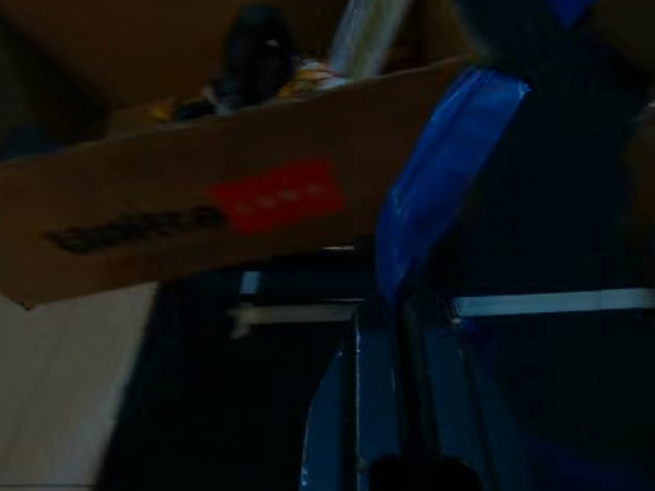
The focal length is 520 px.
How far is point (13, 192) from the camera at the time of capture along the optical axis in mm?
361

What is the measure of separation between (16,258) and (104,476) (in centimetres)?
52.6

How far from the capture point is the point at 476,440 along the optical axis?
69 mm

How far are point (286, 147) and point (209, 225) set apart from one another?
101 mm

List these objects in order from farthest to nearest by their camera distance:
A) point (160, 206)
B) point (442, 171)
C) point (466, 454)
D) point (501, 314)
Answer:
point (501, 314), point (160, 206), point (442, 171), point (466, 454)

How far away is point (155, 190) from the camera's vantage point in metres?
0.369

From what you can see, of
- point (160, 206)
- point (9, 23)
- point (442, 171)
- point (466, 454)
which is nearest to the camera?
point (466, 454)

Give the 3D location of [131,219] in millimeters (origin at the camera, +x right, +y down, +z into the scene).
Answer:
(-143, -20, 392)

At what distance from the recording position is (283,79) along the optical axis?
456 millimetres

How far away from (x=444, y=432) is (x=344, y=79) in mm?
414

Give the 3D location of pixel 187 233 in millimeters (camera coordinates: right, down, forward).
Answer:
(-108, -10, 413)

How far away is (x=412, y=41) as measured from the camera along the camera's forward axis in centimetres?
48.3

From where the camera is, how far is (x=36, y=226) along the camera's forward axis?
39.1 centimetres

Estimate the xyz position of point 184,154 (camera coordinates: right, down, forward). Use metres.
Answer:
(-0.092, -0.059, 0.344)

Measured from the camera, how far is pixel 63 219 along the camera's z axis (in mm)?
386

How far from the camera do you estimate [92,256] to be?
42.6 centimetres

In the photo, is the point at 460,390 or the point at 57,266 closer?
the point at 460,390

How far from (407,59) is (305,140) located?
0.206 meters

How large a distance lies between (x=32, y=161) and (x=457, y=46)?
0.289m

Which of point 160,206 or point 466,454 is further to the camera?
point 160,206

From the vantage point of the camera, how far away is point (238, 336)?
0.897 metres

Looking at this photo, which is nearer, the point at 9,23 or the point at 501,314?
the point at 9,23
